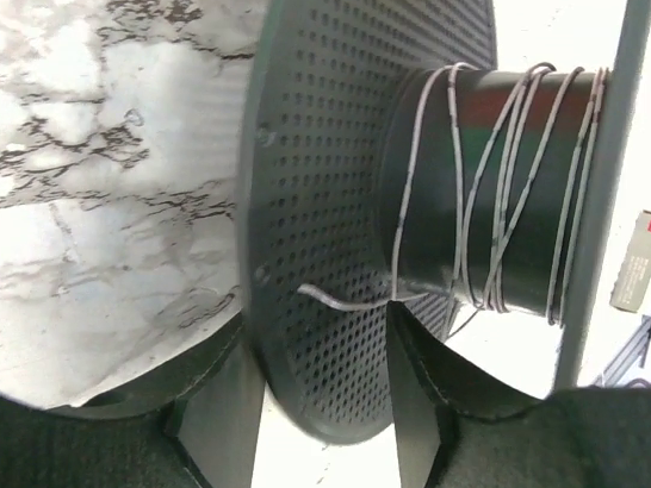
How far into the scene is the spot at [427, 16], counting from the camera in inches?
6.5
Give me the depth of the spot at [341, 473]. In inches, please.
9.4
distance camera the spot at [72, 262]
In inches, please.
5.0
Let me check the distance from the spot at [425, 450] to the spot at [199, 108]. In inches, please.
4.4
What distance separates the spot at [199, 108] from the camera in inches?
5.6
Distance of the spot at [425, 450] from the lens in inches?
3.3
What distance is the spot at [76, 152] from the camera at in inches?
4.8
